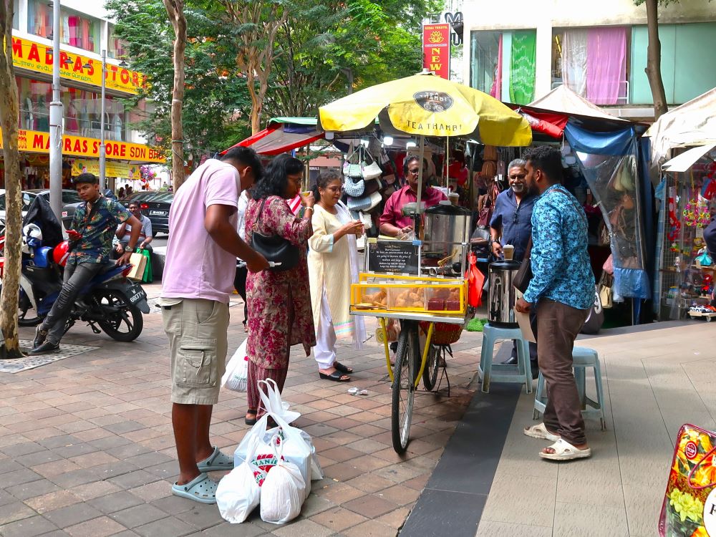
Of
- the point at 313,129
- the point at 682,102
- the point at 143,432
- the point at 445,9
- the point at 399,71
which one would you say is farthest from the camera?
the point at 445,9

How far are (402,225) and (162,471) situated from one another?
335 centimetres

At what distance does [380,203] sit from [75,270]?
3717 mm

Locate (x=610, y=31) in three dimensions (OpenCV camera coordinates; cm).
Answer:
(620, -583, 1822)

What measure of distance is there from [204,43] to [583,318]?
1690 centimetres

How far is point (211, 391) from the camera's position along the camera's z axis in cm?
374

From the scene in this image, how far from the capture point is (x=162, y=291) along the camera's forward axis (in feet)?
12.3

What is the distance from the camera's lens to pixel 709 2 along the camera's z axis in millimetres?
17406

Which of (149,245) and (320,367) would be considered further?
(149,245)

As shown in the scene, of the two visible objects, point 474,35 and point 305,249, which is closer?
point 305,249

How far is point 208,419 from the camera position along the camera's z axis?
3.99 m

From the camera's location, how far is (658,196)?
930 cm

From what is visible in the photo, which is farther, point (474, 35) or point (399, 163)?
point (474, 35)

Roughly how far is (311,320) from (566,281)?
5.67ft

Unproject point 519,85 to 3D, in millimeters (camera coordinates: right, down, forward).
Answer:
(4154, -4707, 19094)

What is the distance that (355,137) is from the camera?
881cm

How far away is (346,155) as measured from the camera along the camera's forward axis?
940 cm

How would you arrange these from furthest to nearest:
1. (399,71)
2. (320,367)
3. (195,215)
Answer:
(399,71) → (320,367) → (195,215)

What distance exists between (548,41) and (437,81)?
48.0ft

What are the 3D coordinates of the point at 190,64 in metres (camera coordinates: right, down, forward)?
(-4.45, -5.44, 19.73)

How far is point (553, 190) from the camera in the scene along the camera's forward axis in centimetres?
429

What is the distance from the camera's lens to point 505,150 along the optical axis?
34.5 feet

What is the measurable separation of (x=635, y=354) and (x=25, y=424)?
216 inches
